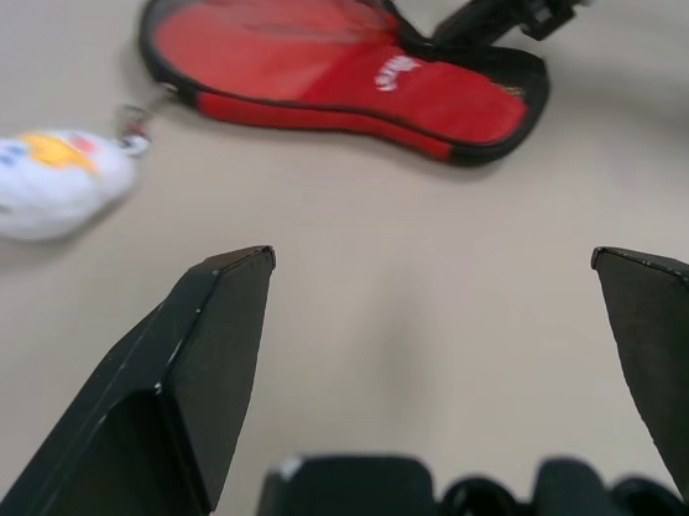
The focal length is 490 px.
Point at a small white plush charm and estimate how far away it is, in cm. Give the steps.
Pixel: (62, 176)
Endpoints: (68, 131), (68, 234)
Apparent size = 234 - 131 = 103 px
Physical size ≈ 4.5 cm
Distance from the camera = focal length · physical size / apparent size = 490 · 4.5 / 103 = 21.4 cm
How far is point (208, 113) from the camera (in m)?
0.268
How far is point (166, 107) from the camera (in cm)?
27.4
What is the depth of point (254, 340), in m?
0.089
